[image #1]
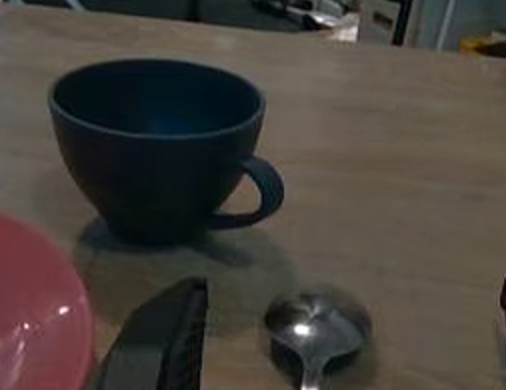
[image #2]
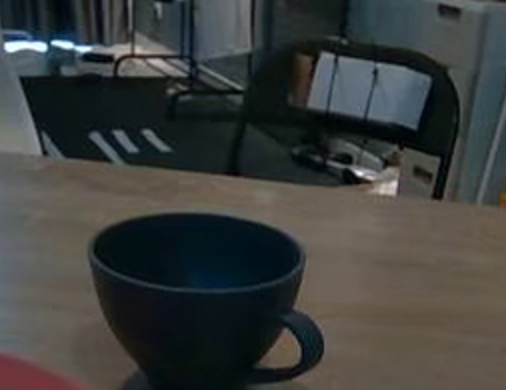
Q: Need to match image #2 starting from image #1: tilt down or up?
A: up
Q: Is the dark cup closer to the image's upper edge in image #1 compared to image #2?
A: yes
